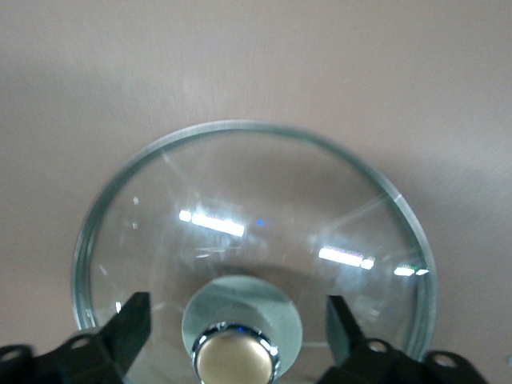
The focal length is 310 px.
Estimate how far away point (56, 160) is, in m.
0.207
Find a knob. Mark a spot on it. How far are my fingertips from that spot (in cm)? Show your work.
Where the fingertips would meet: at (239, 312), depth ≈ 16.4 cm
Knob: at (236, 356), depth ≈ 15.2 cm
Ahead = object depth − fingertip depth = 15.2 − 16.4 = -1.2 cm
Right of the fingertips ≈ -0.1 cm
Down from the fingertips ≈ 1.7 cm
Total distance = √(ahead² + right² + down²) = √((-1.2)² + (-0.1)² + 1.7²) = 2.1 cm
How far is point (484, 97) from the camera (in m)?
0.181
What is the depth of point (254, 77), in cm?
18.8
